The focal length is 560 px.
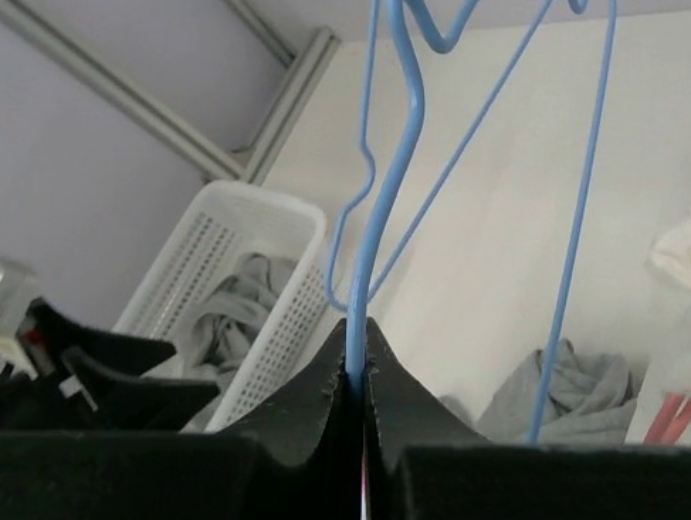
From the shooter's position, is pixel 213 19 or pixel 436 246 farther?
pixel 213 19

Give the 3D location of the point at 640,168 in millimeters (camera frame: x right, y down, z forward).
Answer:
(303, -94, 554)

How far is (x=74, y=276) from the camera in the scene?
841 millimetres

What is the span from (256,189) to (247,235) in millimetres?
121

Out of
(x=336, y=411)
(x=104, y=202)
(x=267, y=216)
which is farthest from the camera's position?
(x=104, y=202)

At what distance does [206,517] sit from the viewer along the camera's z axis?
0.031 meters

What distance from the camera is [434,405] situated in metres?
0.090

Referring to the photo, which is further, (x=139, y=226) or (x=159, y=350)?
(x=139, y=226)

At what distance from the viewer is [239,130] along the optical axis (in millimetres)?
1010

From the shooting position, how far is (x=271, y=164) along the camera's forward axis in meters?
0.909

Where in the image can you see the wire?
(413,117)

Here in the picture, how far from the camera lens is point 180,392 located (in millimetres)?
412

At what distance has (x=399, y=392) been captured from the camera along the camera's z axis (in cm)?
9.5

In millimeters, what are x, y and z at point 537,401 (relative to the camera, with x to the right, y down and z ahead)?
(160, 118, 459)

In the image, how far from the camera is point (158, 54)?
2.870 ft

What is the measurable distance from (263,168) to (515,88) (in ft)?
1.350

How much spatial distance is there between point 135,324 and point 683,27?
767 millimetres

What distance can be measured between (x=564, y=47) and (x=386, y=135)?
0.259 m
